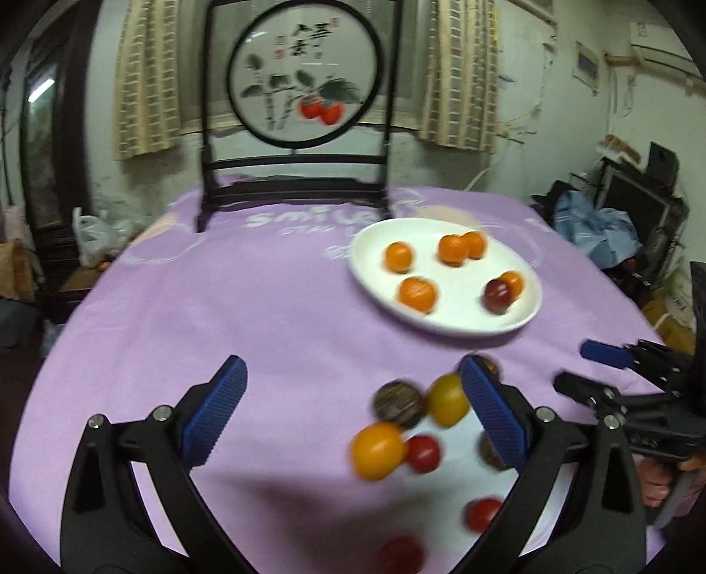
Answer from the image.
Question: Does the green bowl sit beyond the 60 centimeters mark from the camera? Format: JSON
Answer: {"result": null}

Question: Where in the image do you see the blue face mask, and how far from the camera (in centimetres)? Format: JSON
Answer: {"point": null, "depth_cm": null}

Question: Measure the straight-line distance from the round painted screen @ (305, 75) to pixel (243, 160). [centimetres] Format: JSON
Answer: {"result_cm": 18.6}

